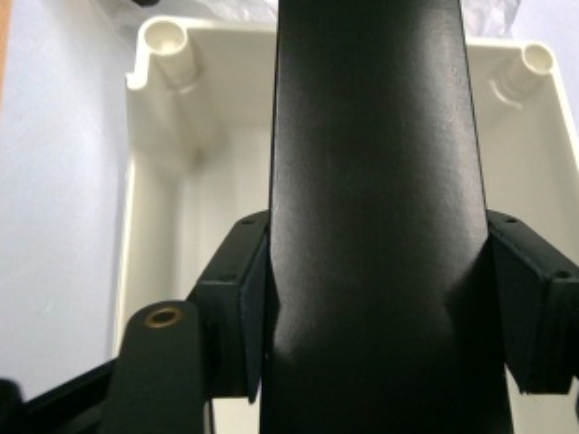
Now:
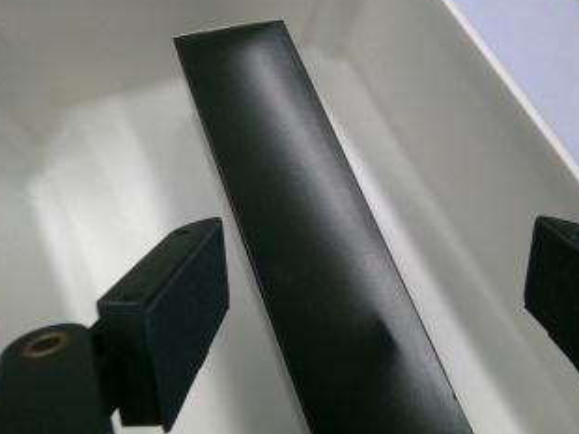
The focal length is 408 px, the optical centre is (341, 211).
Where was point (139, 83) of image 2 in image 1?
hidden
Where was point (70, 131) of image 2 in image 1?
[222, 148]
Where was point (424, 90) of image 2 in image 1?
[524, 226]
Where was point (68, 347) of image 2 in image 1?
on the gripper
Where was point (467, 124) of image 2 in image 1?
hidden
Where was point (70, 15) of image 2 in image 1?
[258, 77]
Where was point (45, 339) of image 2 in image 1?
on the gripper
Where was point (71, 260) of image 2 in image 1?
[188, 255]
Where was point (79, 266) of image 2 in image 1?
[192, 261]
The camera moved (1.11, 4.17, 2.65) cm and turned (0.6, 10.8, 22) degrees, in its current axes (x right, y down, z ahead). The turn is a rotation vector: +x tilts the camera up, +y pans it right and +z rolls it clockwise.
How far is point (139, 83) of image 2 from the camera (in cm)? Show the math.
Match in image 1: hidden, so can't triangulate
Depth by eye ≈ 20.9 cm
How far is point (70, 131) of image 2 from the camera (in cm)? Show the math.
Match in image 1: (222, 148)
Lens distortion: small
Without the rotation = (222, 148) rotated by (-0.6, -10.8, -22) degrees = (119, 216)
Shift in y = 216 - 131 = 85 px
Pixels from centre = 216 - 211 = 5 px
Depth = (focal length · move down - pixels from centre · move ahead) / shift = (408 · 4.17 - 5 · 2.65) / 85 = (1701.36 - 13.25) / 85 = 1688.11 / 85 = 19.9 cm
